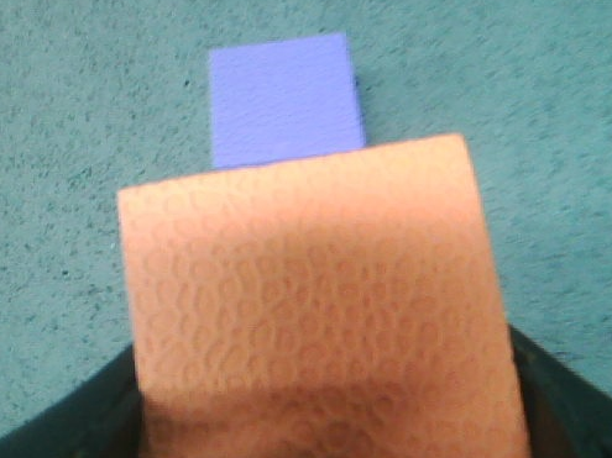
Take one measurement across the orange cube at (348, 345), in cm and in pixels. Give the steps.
Real span ≈ 5.7 cm
Opposite edges: (138, 379), (505, 321)
Span in the image = √((505 - 138)² + (379 - 321)²) = 372 px
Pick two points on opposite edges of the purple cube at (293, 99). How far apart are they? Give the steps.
Real span ≈ 6.0 cm
Opposite edges: (211, 110), (356, 91)
Span in the image = √((356 - 211)² + (110 - 91)²) = 146 px
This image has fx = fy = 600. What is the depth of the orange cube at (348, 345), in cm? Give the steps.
Depth = focal length · real span / span in the image = 600 · 5.7 / 372 = 9.2 cm
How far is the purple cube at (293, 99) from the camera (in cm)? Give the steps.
Depth = focal length · real span / span in the image = 600 · 6.0 / 146 = 24.7 cm
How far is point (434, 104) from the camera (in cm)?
31.3
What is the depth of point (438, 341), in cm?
9.4
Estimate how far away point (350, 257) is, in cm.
9.6
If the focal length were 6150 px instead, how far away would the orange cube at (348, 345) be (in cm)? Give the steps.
Depth = focal length · real span / span in the image = 6150 · 5.7 / 372 = 94.2 cm
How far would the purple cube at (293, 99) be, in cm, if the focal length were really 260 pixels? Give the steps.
Depth = focal length · real span / span in the image = 260 · 6.0 / 146 = 10.7 cm
